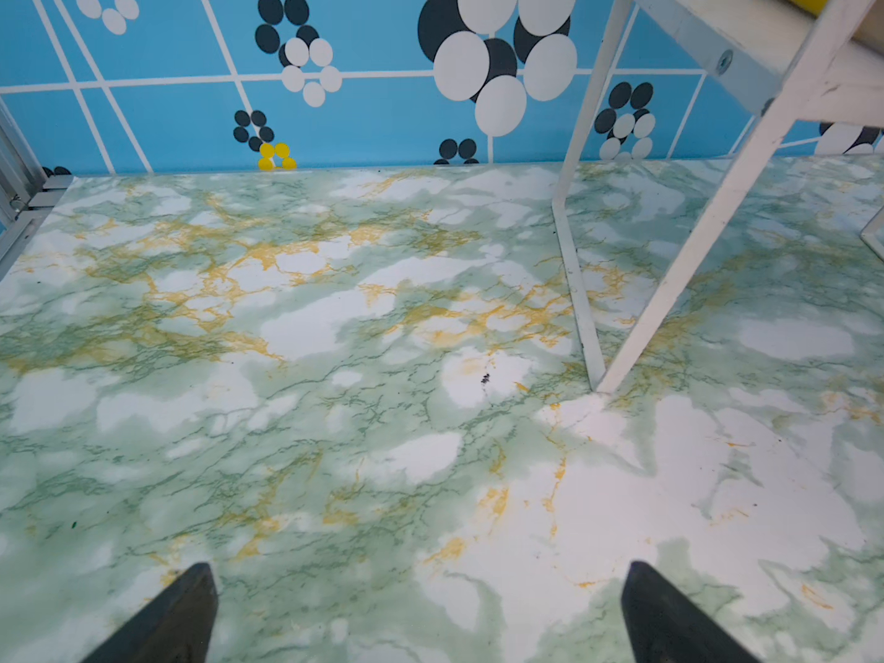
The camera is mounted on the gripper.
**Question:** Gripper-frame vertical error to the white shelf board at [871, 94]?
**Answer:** Up: 9.6 centimeters

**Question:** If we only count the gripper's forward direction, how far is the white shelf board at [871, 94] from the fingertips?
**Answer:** 9.1 centimeters

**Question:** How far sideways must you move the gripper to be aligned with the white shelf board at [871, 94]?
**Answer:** Right: 15.0 centimeters

